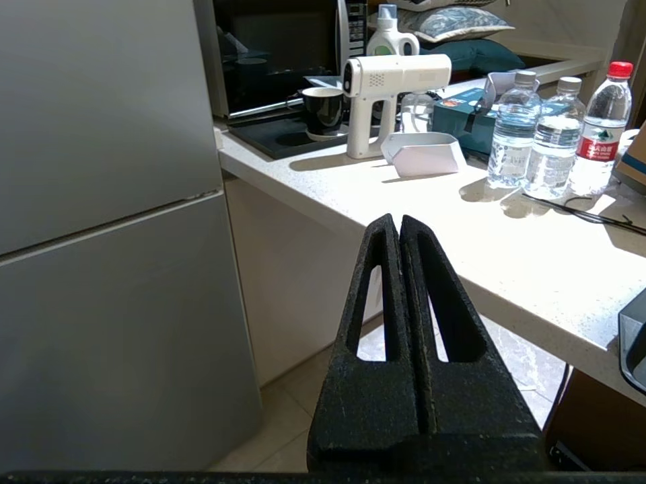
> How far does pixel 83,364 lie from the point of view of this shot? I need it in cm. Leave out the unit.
77.1
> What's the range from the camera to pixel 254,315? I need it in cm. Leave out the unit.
108.0
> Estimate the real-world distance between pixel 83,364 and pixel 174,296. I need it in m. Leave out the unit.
0.183
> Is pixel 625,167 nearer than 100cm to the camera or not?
yes
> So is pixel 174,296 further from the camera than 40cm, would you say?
yes
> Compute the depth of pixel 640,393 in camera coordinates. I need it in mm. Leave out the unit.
348
